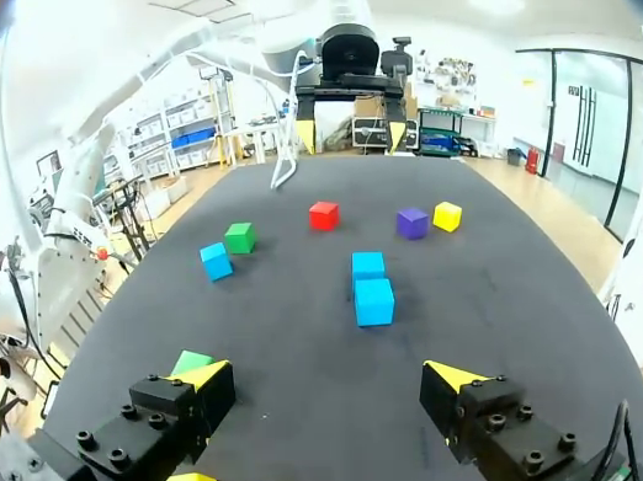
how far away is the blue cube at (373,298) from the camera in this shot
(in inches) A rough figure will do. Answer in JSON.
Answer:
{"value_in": 8}
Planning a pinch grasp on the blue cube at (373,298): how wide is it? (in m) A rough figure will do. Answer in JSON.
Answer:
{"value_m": 0.03}
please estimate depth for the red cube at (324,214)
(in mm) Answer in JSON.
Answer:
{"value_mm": 345}
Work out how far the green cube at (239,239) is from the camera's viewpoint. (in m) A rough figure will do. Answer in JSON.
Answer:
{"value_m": 0.32}
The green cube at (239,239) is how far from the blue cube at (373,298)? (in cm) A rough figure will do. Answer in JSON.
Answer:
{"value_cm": 20}
